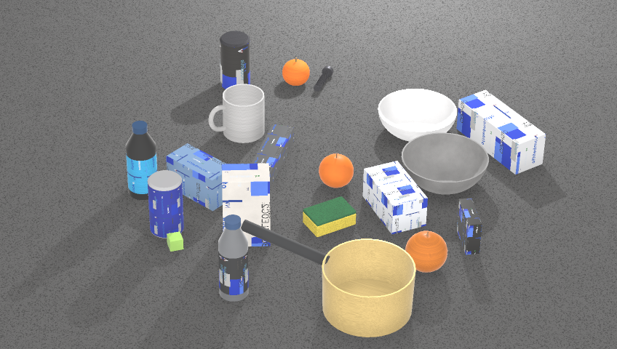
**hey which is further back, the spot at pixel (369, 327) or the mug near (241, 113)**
mug near (241, 113)

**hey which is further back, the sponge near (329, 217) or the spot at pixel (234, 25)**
spot at pixel (234, 25)

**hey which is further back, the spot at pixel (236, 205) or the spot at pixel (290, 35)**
spot at pixel (290, 35)

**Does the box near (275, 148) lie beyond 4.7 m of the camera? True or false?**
false

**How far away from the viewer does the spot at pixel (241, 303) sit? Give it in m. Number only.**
3.03

